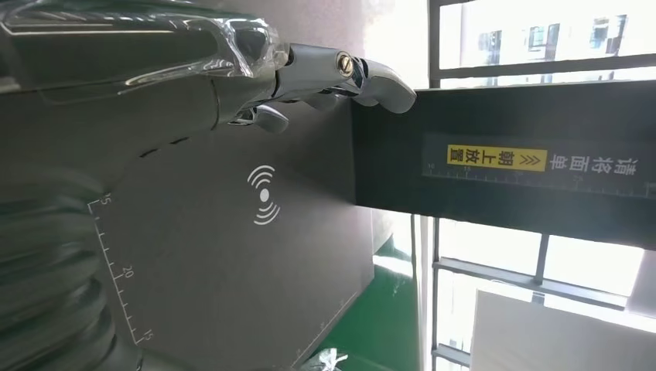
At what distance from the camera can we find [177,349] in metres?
0.251
